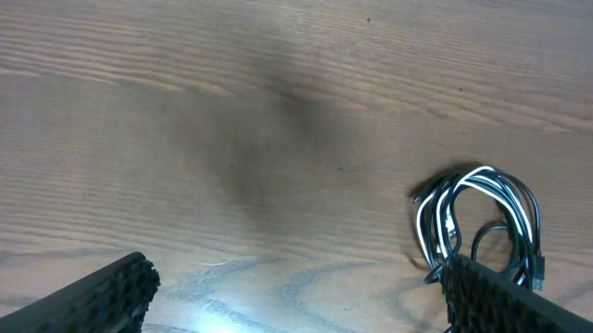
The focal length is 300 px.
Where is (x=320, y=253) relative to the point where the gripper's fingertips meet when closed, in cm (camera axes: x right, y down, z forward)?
(2.3, 5.9, 22.6)

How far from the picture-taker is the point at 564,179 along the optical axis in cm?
38.0

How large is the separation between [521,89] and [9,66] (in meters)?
0.628

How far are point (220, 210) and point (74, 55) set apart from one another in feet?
0.814

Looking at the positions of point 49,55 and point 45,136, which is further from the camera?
point 49,55

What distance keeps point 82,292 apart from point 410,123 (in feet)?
1.203

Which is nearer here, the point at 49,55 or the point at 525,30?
the point at 49,55

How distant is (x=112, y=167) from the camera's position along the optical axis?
316mm

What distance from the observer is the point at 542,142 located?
389mm

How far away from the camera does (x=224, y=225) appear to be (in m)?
0.316

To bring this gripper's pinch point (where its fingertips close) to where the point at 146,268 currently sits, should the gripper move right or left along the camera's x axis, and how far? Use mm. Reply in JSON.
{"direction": "left", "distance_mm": 46}

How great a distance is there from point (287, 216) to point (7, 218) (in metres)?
0.276

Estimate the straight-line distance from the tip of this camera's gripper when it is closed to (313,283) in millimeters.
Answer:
235

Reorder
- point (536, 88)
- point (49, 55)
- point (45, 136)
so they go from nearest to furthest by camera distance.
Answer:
point (45, 136) → point (49, 55) → point (536, 88)

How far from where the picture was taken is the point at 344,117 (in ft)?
1.192

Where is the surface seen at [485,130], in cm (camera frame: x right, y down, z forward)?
(23.8, -4.7, 38.3)

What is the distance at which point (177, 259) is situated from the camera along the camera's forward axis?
0.994 ft

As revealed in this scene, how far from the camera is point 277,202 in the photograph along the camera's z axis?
1.079 ft

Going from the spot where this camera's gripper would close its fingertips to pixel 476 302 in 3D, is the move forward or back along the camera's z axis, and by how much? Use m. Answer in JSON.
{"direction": "back", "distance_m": 0.019}

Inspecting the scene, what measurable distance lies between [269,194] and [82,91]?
23.8 cm

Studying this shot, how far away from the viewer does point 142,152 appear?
0.324 meters

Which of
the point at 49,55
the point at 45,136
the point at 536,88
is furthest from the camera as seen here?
the point at 536,88

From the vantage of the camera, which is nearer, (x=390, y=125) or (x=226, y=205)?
(x=226, y=205)

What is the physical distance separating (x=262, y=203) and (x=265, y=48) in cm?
19.3

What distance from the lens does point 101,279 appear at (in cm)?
7.3

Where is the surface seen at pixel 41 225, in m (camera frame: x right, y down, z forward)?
(-0.256, 0.058, 0.295)

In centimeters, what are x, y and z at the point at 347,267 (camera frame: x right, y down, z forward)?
(5.2, 10.8, 32.1)
